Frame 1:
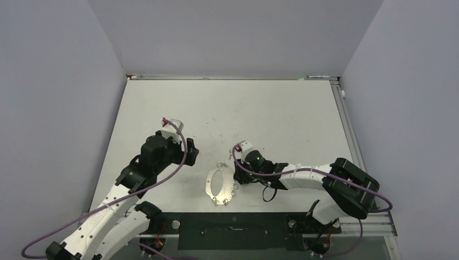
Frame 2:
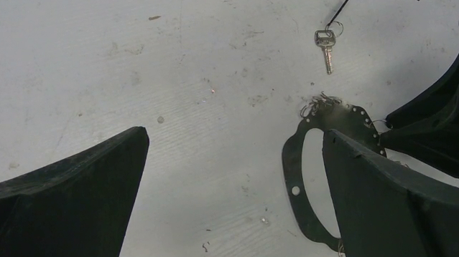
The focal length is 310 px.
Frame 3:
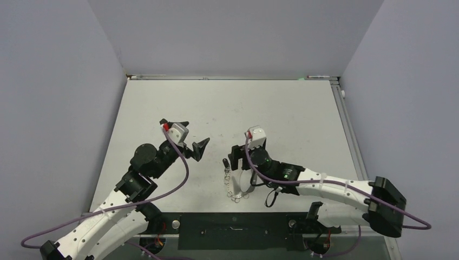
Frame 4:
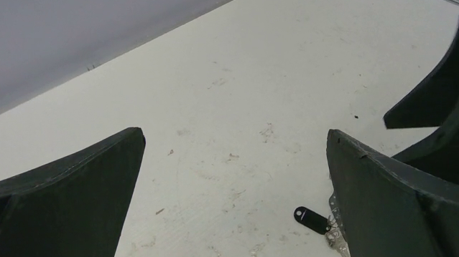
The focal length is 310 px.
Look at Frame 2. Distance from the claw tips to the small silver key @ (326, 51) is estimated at 24.0 centimeters.
